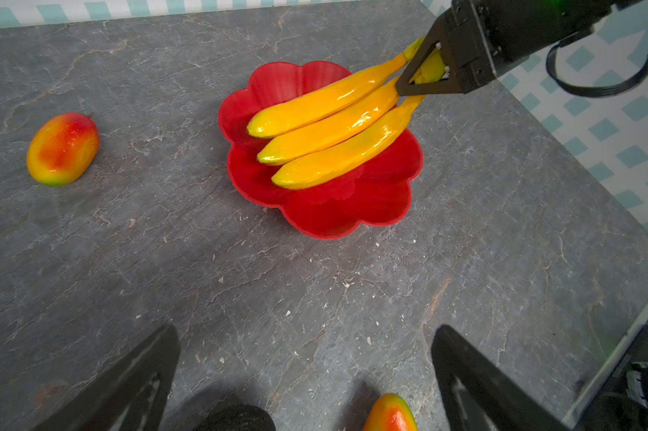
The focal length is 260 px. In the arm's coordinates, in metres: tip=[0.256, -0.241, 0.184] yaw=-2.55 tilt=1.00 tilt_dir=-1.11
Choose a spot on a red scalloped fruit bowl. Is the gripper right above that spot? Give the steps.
Red scalloped fruit bowl: pixel (368, 196)
Where the gripper would land: (262, 350)
Gap right in the picture ≈ 0.125 m
Gap up in the picture ≈ 0.162 m
Picture right, in the arm's axes = (cos(yaw), sin(yaw)) = (cos(-2.55), sin(-2.55)) = (-0.830, -0.558)
Picture up, in the arm's axes = (-sin(yaw), cos(yaw)) = (0.558, -0.830)
Move = gap right * picture right + gap up * picture up = 0.125 * (-0.830, -0.558) + 0.162 * (0.558, -0.830) = (-0.013, -0.204) m
Target = tip + move = (0.256, -0.241) + (-0.013, -0.204) = (0.243, -0.445) m
Distance to move = sqrt((-0.013)^2 + (-0.204)^2) = 0.204 m
Lined up (within 0.02 m)? 0.204 >= 0.02, so no
